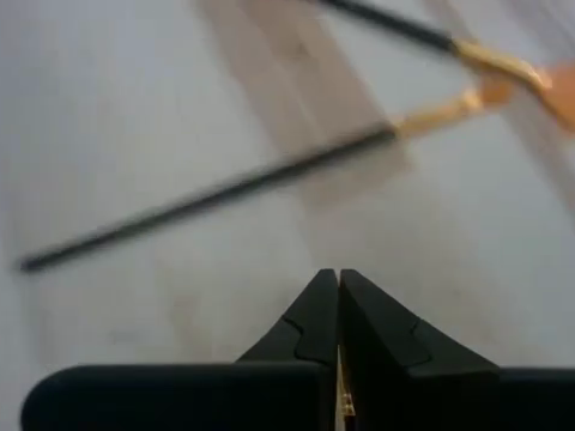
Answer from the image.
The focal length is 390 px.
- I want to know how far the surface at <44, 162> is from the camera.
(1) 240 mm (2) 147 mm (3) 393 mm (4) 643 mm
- (2) 147 mm
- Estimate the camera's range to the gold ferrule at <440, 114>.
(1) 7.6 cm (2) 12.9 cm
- (2) 12.9 cm
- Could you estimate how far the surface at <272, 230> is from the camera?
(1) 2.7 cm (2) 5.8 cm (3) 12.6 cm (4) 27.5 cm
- (3) 12.6 cm
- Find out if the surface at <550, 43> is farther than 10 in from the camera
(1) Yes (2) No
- (2) No
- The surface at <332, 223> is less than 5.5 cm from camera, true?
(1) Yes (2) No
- (2) No
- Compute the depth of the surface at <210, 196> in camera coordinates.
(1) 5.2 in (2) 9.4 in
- (1) 5.2 in
